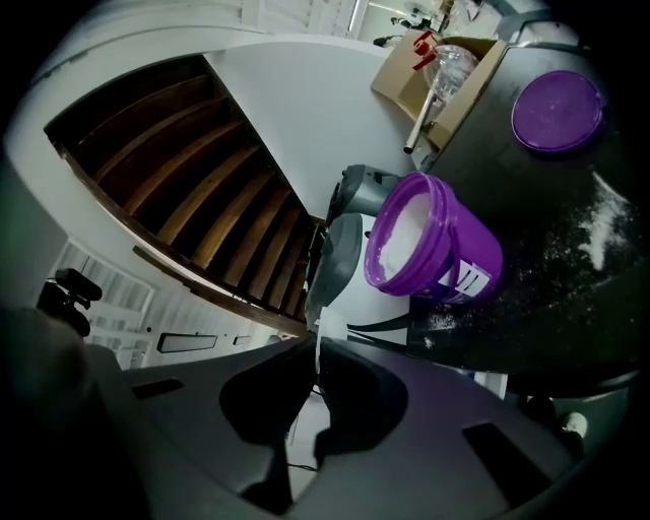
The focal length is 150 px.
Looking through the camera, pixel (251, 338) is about 150 in away.
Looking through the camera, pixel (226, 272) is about 43 in away.
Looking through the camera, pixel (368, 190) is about 36 in away.
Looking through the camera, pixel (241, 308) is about 56 in away.
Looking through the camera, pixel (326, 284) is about 21 in away.
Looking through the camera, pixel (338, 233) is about 23 in away.
